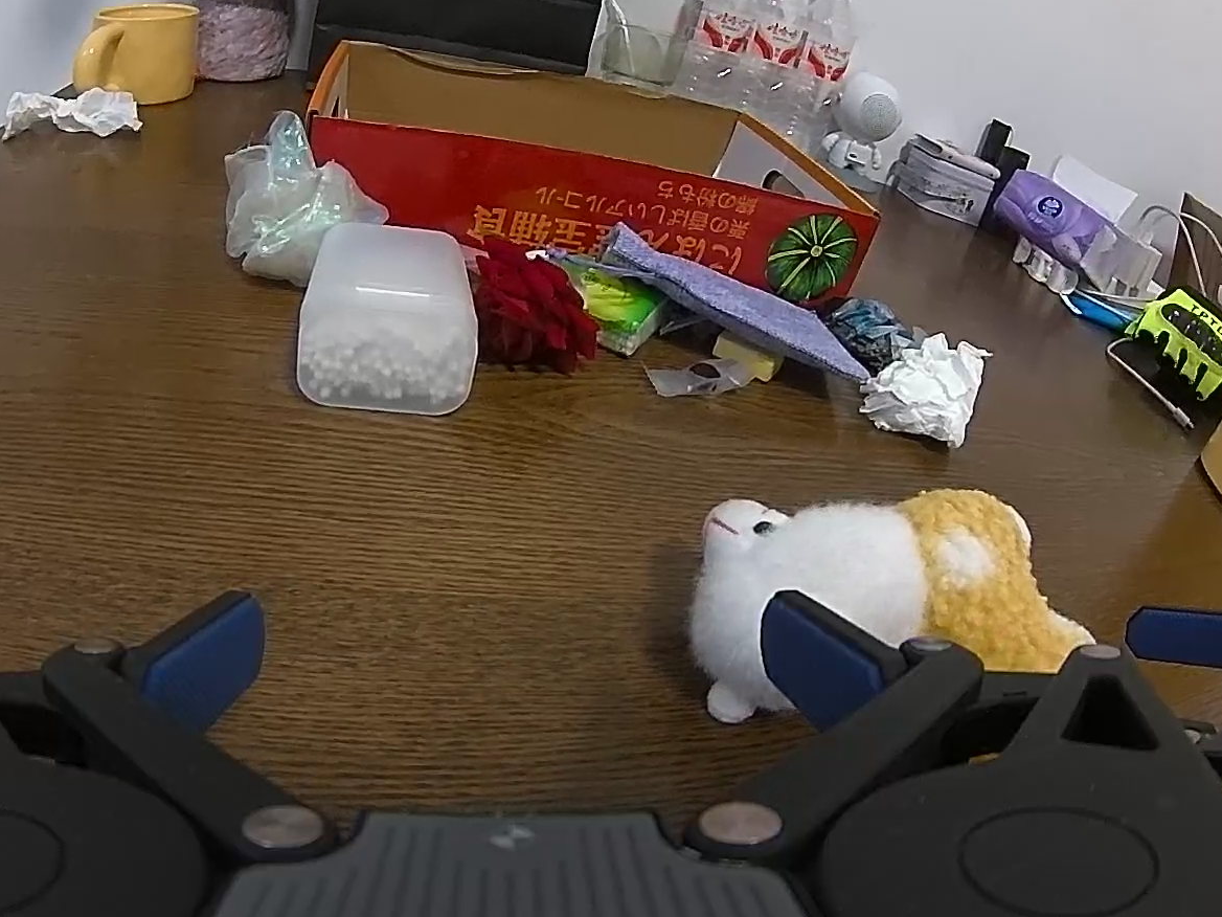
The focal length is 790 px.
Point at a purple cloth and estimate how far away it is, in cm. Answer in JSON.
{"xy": [736, 308], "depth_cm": 35.2}
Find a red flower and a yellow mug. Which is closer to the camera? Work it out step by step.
Red flower: pixel (526, 312), depth ≈ 30.9 cm
Yellow mug: pixel (142, 50), depth ≈ 53.7 cm
Comparison: 30.9 < 53.7
Closer: red flower
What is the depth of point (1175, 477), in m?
0.403
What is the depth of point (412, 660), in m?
0.205
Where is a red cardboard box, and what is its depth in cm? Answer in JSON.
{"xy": [602, 203], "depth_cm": 39.8}
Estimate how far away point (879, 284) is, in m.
0.547
